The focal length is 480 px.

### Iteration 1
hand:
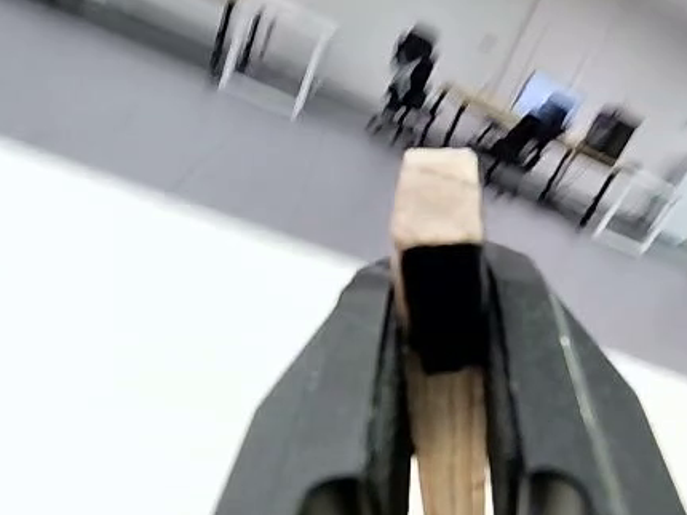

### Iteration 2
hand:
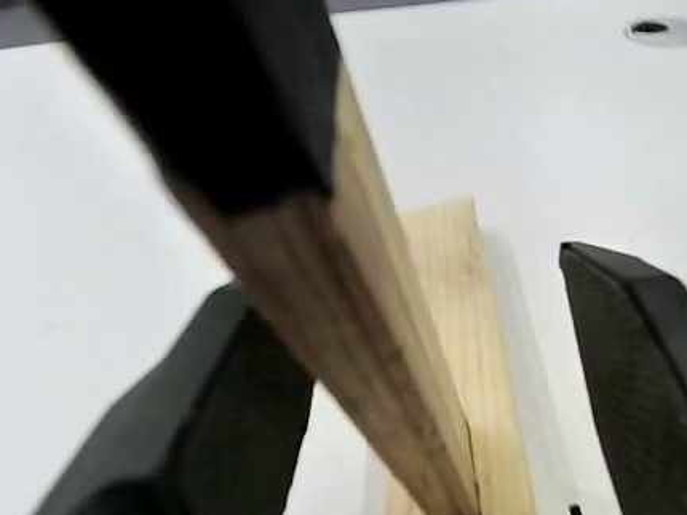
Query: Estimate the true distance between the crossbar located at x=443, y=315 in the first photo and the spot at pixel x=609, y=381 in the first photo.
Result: Close to 2.3 centimetres.
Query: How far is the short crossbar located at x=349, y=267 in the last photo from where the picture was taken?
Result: Maybe 4.9 centimetres.
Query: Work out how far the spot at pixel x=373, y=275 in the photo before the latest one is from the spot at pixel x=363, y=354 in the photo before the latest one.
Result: It comes to 2.2 centimetres.
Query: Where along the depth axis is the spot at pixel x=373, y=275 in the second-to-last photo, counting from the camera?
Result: Approximately 8.6 centimetres.
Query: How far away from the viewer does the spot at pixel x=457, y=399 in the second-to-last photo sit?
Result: Close to 7.6 centimetres.
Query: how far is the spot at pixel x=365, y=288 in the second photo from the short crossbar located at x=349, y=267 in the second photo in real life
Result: Close to 0.4 centimetres.
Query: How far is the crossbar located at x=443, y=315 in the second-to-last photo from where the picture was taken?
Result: Depth: 6.9 centimetres.
